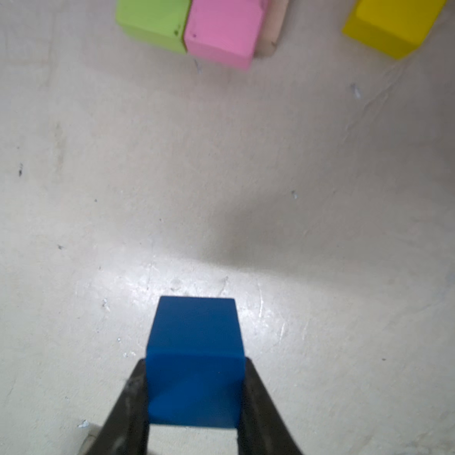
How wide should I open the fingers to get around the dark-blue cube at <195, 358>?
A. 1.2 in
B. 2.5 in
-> A.
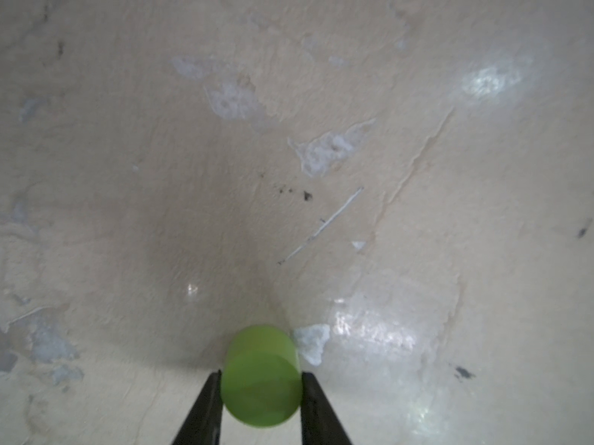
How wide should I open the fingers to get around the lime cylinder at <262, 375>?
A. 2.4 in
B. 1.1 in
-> B.
